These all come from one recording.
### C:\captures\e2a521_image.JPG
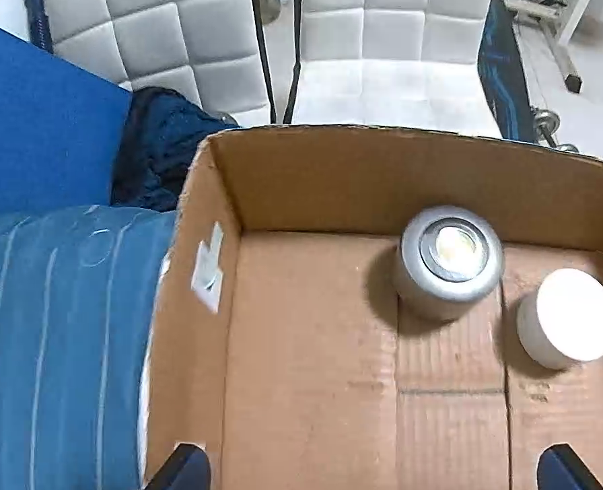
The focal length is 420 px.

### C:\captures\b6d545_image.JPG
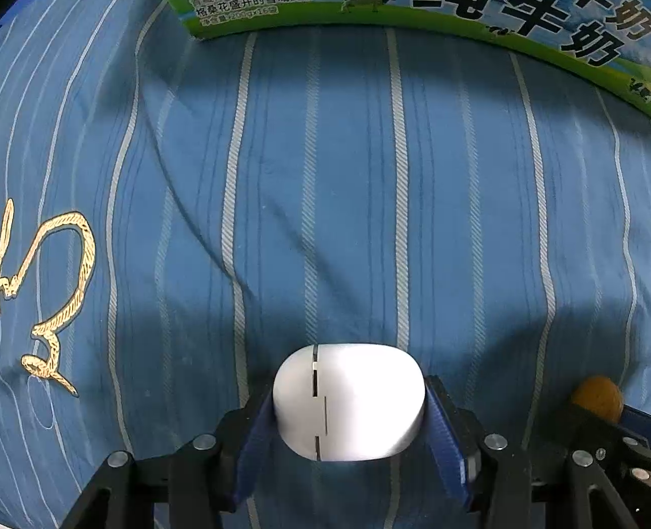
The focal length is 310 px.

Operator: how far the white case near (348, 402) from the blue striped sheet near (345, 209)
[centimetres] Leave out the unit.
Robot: 6.1
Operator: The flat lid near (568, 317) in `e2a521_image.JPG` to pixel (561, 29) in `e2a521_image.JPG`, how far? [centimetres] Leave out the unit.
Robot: 184.8
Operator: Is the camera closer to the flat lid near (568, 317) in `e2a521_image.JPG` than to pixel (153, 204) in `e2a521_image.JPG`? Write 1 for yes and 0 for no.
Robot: 1
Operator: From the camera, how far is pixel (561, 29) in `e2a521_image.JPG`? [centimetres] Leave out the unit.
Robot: 141.3
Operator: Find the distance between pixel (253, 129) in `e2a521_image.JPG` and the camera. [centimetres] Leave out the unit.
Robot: 22.7
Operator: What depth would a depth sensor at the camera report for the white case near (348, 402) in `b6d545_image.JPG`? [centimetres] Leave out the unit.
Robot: 8.8
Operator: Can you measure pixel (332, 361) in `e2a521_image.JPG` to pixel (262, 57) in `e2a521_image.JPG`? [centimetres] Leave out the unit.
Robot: 63.1
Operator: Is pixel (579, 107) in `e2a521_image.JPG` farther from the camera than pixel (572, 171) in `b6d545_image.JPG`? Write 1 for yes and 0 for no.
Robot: 1
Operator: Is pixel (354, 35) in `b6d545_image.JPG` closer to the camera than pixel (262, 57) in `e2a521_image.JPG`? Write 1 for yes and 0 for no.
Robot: 1
